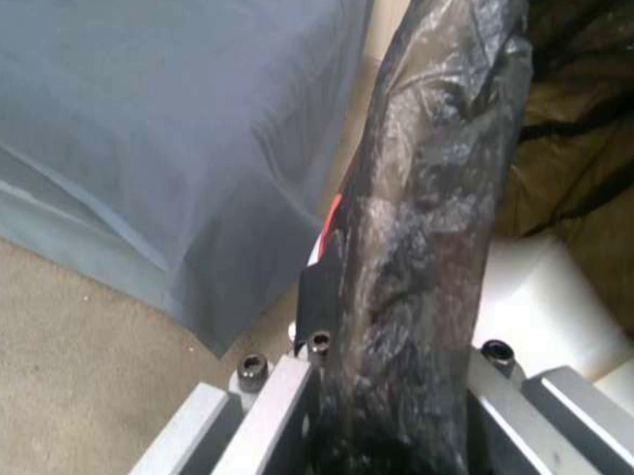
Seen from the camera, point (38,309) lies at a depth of 0.54 m.
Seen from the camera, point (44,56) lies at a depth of 0.34 m.
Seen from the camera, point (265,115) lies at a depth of 0.34 m.
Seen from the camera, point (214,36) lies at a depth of 0.39 m.
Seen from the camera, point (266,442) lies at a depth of 0.08 m.
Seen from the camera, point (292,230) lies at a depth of 0.38 m.
